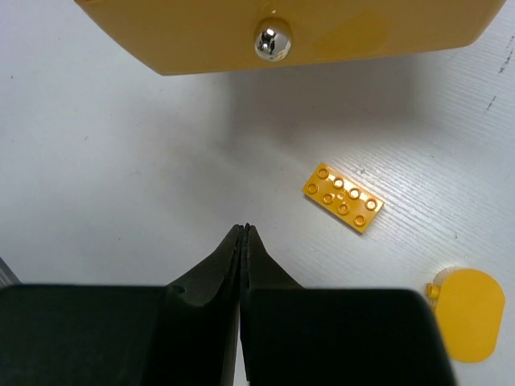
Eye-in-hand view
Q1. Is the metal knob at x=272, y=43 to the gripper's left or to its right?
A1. right

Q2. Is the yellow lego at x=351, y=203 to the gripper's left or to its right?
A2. right

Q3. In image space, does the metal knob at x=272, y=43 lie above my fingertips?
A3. yes

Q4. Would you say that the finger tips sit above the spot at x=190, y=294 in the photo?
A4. yes

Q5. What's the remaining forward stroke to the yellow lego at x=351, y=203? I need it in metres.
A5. 0.081 metres

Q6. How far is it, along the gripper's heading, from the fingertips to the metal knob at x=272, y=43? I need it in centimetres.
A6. 9.3 centimetres

